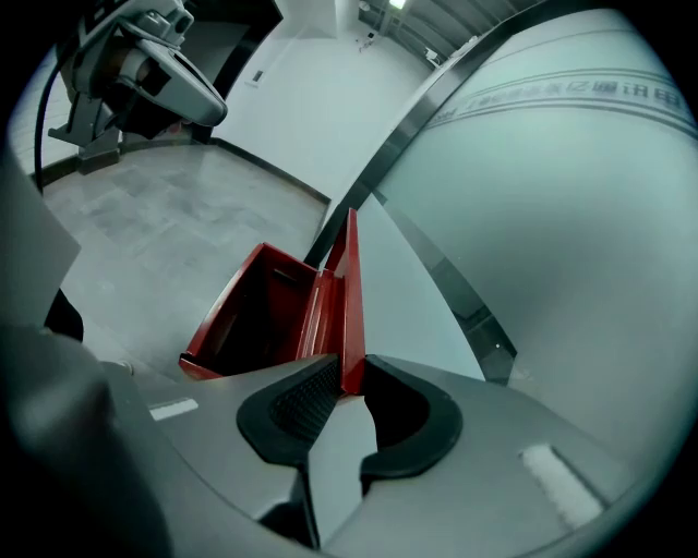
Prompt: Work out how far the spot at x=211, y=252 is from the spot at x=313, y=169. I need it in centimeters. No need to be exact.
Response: Going straight from the spot at x=211, y=252 to the spot at x=313, y=169 covers 237 centimeters.

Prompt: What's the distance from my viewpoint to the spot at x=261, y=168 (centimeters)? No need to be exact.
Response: In camera coordinates, the spot at x=261, y=168 has a depth of 247 centimeters.

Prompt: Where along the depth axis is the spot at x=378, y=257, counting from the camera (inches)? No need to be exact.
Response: In camera coordinates, the spot at x=378, y=257 has a depth of 17 inches.

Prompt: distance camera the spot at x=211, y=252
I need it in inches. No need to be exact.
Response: From the viewpoint of this photo, the spot at x=211, y=252 is 35 inches away.

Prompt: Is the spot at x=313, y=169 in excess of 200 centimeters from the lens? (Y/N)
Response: Y

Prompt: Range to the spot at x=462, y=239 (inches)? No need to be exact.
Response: In this image, the depth of the spot at x=462, y=239 is roughly 9 inches.

